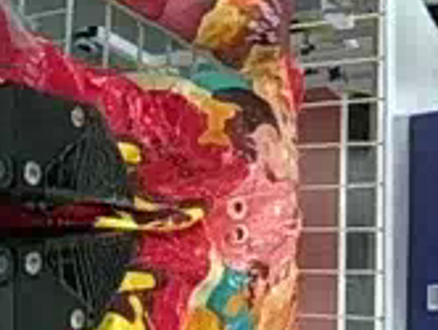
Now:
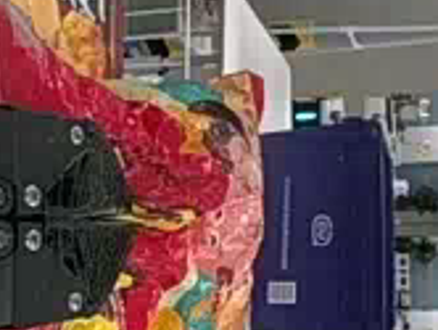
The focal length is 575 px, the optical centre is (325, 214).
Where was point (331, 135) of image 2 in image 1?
out of view
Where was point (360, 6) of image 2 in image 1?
out of view
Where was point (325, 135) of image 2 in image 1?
out of view
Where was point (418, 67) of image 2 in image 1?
out of view
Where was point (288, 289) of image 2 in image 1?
out of view
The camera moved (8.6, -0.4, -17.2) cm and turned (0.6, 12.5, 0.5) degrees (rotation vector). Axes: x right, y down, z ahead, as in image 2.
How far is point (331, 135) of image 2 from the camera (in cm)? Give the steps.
In image 1: out of view, so can't triangulate
Estimated depth ~ 138.2 cm
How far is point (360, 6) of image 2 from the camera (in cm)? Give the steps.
In image 1: out of view, so can't triangulate
Estimated depth ~ 227.0 cm
